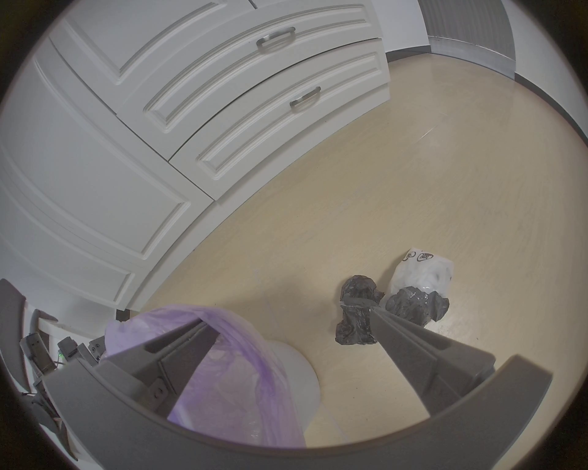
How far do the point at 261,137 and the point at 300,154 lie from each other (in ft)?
0.50

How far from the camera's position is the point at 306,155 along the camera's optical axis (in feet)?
1.64

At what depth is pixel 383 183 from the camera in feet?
1.07

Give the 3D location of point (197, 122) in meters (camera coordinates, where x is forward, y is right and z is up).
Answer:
(0.291, -0.229, 0.269)

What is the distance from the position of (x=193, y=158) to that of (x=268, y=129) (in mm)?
217

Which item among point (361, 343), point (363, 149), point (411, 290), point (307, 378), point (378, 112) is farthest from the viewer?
point (378, 112)

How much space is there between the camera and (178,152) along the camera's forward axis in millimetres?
313

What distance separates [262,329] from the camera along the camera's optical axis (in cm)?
30.0

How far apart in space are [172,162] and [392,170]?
1.801 ft

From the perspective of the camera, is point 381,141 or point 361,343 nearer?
point 361,343

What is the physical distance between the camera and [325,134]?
48.6 cm

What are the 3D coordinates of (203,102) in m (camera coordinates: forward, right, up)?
(0.265, -0.209, 0.305)

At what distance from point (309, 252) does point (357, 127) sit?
0.47 m

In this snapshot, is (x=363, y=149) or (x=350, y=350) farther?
(x=363, y=149)

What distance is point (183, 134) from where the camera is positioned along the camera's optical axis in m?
0.29

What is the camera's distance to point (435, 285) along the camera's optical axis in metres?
0.15

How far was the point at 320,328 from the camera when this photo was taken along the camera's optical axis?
25.4cm

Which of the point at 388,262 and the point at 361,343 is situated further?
the point at 388,262

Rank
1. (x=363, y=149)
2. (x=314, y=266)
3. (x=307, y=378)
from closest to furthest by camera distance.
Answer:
(x=307, y=378) < (x=314, y=266) < (x=363, y=149)

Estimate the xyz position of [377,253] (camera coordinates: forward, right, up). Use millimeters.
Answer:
(269, 152, -32)

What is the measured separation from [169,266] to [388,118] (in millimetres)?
994

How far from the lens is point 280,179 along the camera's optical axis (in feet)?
1.63

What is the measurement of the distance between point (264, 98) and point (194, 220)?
41.7 centimetres
